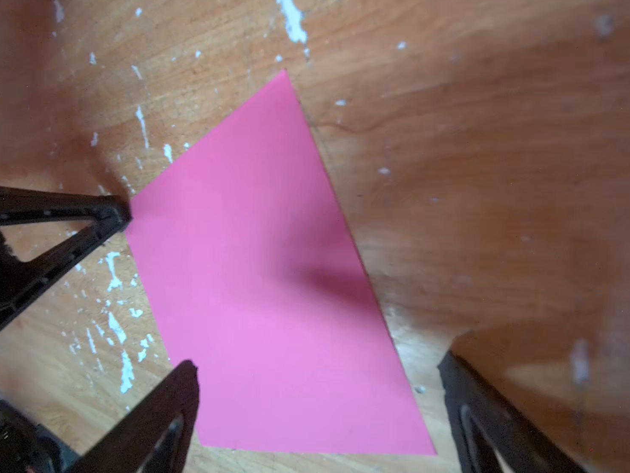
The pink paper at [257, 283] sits 0.05 m from the gripper's fingertips.
